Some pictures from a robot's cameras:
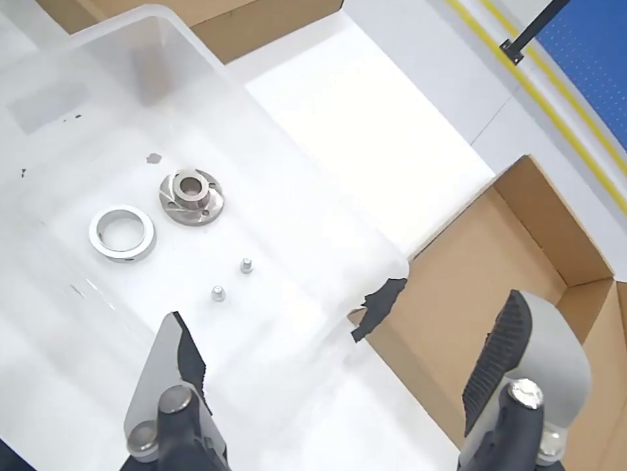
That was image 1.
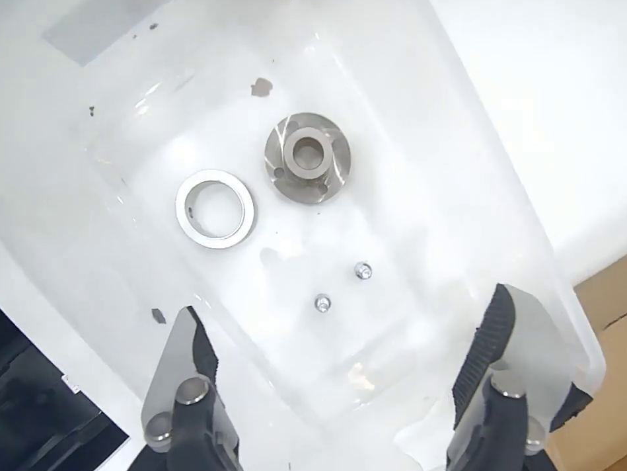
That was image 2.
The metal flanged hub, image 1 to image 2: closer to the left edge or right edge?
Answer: Right edge
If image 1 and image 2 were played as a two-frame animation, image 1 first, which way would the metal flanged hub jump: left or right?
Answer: Right
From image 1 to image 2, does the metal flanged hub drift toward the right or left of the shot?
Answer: Right
